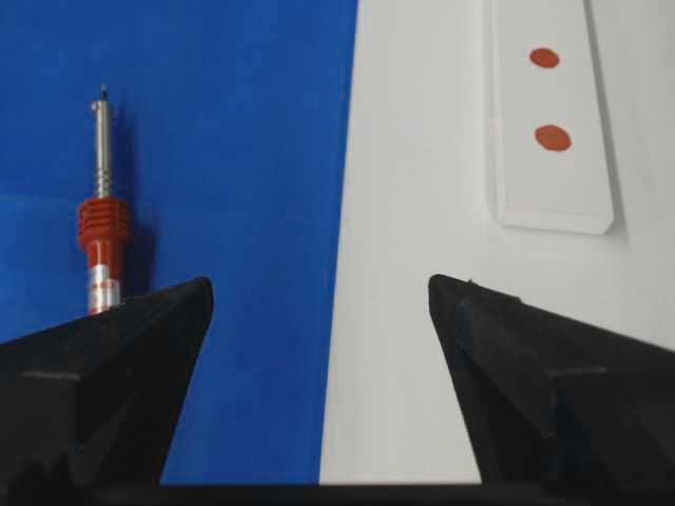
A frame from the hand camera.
> i need the depth for point <335, 327>
(in cm) Just the number.
33.8
> the depth at point <614, 163>? (in cm) Just the number.
38.1
> Where along the depth axis is point <362, 21>, counting from the camera? (in cm) Just the number.
44.0
> Say the depth of the soldering iron at pixel <101, 227>. (in cm) Just the number.
34.0
> dist point <335, 327> to the soldering iron at pixel <101, 227>? (in cm) Just the number.
12.6
